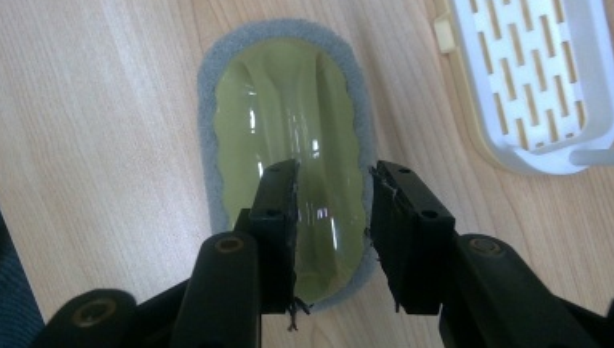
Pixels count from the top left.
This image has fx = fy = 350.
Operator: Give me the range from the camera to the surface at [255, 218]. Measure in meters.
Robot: 0.076 meters
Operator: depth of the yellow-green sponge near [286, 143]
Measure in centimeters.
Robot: 13.9 centimeters
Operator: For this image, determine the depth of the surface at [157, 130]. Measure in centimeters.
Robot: 17.3 centimeters
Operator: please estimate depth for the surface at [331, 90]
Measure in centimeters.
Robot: 15.2 centimeters
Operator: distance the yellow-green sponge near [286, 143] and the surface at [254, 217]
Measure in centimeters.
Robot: 6.6 centimeters
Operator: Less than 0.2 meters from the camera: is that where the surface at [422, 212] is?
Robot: Yep
